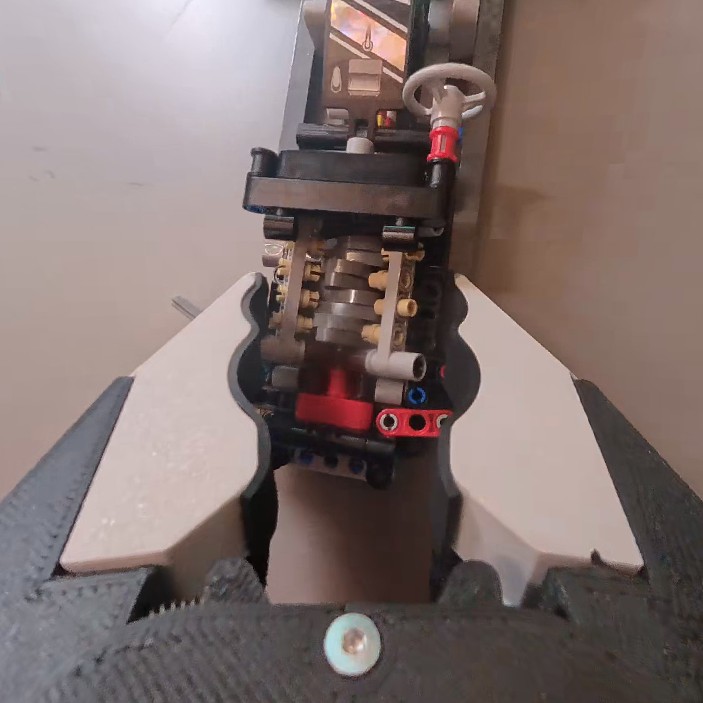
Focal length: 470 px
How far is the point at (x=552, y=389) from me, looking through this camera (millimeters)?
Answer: 91 mm.
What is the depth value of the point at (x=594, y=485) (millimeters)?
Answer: 73 mm.
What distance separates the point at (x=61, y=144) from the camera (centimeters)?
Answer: 19.4 cm.
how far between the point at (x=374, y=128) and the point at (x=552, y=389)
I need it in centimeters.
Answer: 8.2 cm.
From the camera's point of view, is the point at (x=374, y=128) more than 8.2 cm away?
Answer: Yes.
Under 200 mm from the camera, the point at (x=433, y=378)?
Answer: Yes.
